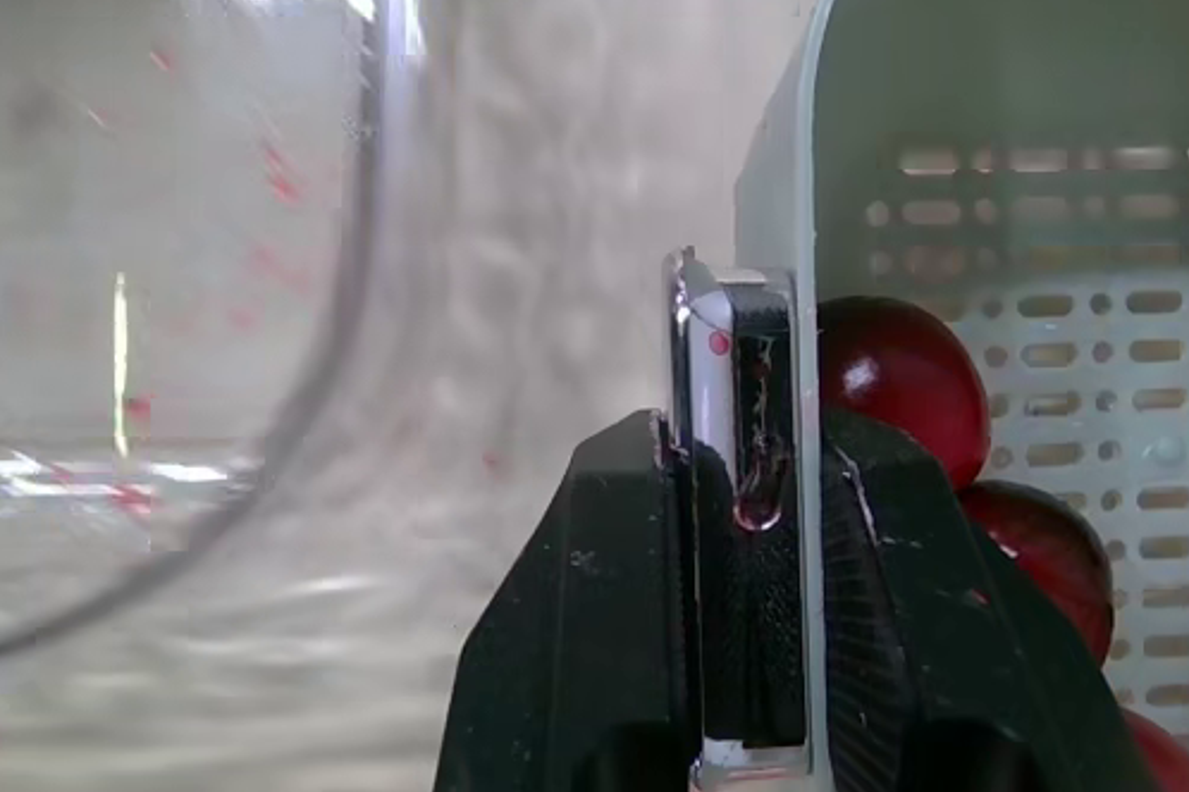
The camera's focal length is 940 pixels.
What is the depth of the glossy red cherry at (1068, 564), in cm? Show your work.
Actual size ≈ 2.3 cm
Opposite edges: (996, 483), (1113, 615)
Size in the image = √((1113 − 996)² + (615 − 483)²) = 176 px
Distance = focal length × actual size / size in the image = 940 × 2.3 / 176 = 12.3 cm
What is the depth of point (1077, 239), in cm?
14.3
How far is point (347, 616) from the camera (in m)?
0.137
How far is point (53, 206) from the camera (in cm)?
14.3
